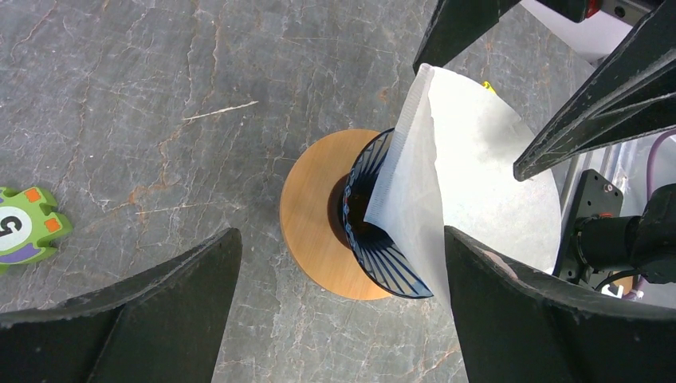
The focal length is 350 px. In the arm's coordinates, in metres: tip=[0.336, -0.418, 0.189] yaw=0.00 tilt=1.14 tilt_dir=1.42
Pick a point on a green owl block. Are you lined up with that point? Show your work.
Green owl block: at (31, 225)
Going straight down, the gripper lands at: (303, 248)
Offset right in the picture ≈ -0.179 m
Offset up in the picture ≈ 0.018 m
Picture right, in the arm's axes = (cos(yaw), sin(yaw)) = (cos(0.00), sin(0.00)) = (1.000, 0.000)
Picture up, in the arm's axes = (-sin(yaw), cos(yaw)) = (0.000, 1.000)
Move = offset right * picture right + offset up * picture up = -0.179 * (1.000, 0.000) + 0.018 * (0.000, 1.000) = (-0.179, 0.018) m
Target = tip + move = (0.336, -0.418) + (-0.179, 0.018) = (0.157, -0.400) m
Distance to move = sqrt((-0.179)^2 + 0.018^2) = 0.180 m
Lined up (within 0.02 m)? 0.180 >= 0.02, so no
